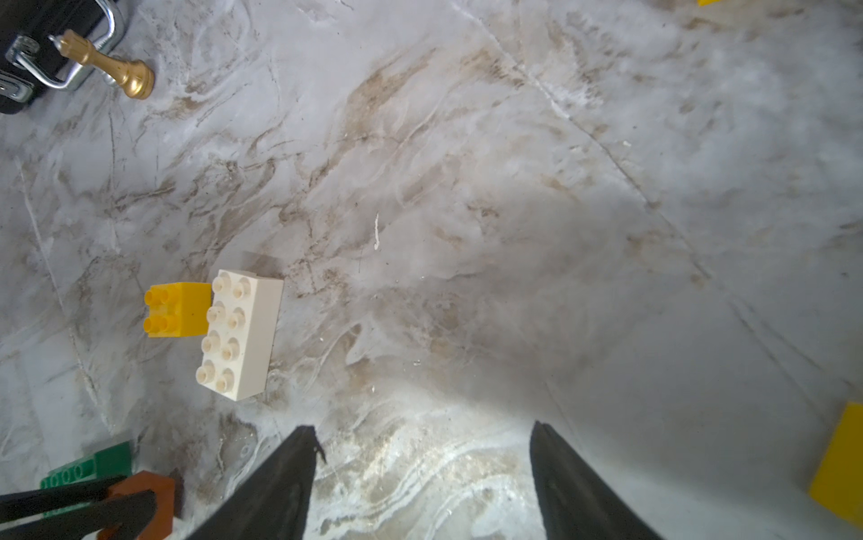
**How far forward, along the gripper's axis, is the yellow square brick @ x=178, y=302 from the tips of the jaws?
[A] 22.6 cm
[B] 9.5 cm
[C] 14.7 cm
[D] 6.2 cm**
[B] 9.5 cm

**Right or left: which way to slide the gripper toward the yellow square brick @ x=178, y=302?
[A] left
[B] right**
[A] left

